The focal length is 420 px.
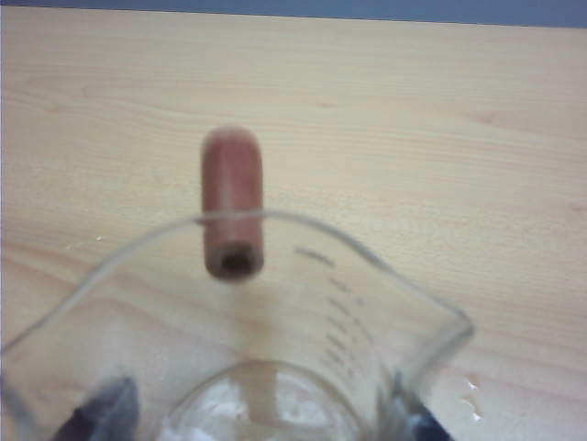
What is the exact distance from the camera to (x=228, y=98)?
0.267 metres

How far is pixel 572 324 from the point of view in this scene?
0.426 ft

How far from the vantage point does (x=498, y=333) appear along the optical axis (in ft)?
0.420

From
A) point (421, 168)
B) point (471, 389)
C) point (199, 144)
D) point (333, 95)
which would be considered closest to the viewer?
point (471, 389)

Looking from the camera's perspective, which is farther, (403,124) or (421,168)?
(403,124)

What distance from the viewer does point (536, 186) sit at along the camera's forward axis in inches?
7.34

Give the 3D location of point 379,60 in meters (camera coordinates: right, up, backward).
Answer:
(0.061, 0.119, -0.315)

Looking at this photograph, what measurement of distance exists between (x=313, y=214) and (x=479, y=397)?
0.090 meters

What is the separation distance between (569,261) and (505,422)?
0.072 meters

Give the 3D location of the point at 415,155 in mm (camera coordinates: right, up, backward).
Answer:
(58, 32, -209)

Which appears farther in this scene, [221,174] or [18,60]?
[18,60]

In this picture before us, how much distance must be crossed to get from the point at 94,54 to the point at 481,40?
0.315m

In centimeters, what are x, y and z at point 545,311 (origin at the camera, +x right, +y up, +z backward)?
(7.9, -3.0, -13.4)

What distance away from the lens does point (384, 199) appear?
18.2 cm

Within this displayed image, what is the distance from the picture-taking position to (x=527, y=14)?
1.198ft

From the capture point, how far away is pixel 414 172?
198mm

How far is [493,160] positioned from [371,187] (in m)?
0.066

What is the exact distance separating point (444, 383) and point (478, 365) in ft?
0.041

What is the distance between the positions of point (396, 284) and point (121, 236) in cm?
10.8

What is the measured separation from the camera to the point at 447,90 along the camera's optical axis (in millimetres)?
269

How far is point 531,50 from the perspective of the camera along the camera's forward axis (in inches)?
12.73

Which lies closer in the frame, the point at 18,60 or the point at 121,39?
the point at 18,60

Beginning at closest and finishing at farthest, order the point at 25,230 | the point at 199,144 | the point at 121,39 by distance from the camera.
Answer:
the point at 25,230, the point at 199,144, the point at 121,39
